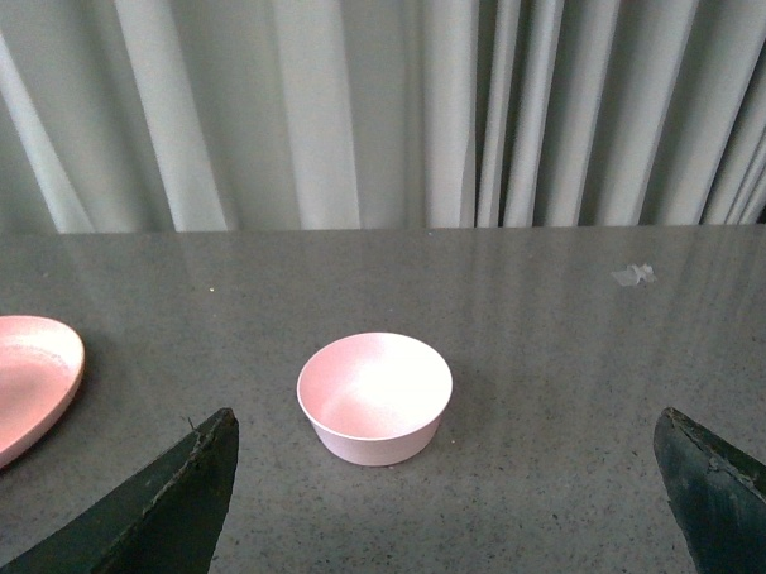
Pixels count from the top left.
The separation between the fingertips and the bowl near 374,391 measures 357 millimeters.
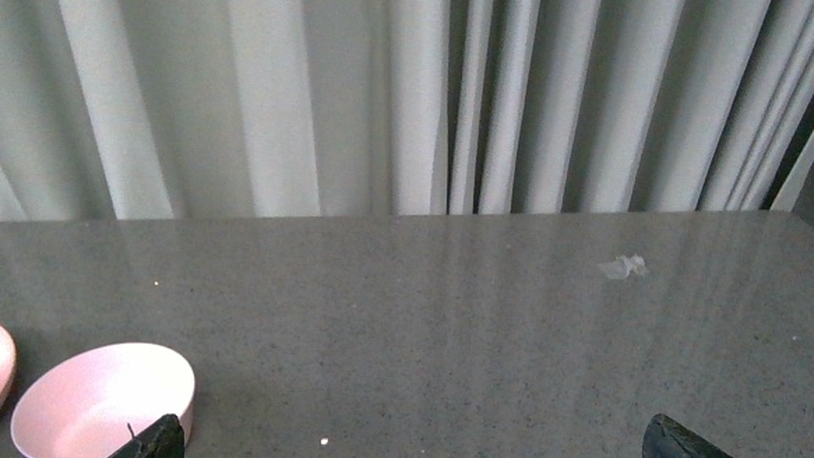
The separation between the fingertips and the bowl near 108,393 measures 395 millimeters.
